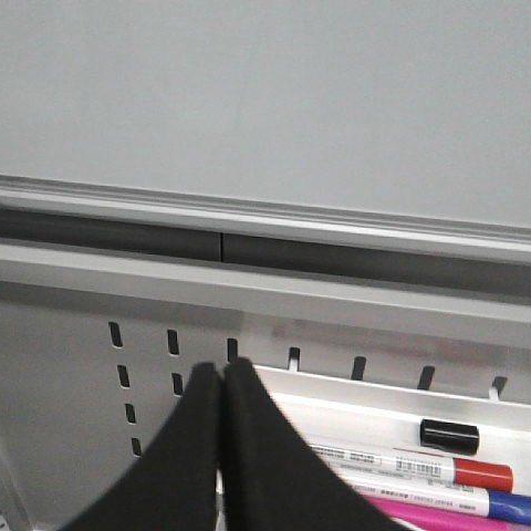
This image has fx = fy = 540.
> For my lab report, what is the width of the black cap?
0.7 inches
> Is the red-ended marker nearer the camera than the board, or is it the reverse?
[a] the red-ended marker
[b] the board
b
